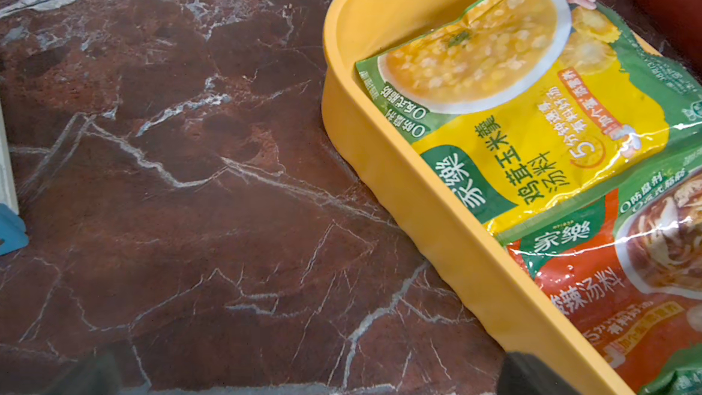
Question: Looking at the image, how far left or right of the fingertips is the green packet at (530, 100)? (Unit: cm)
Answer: 10.8 cm to the right

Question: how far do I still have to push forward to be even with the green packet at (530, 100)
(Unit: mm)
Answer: 121 mm

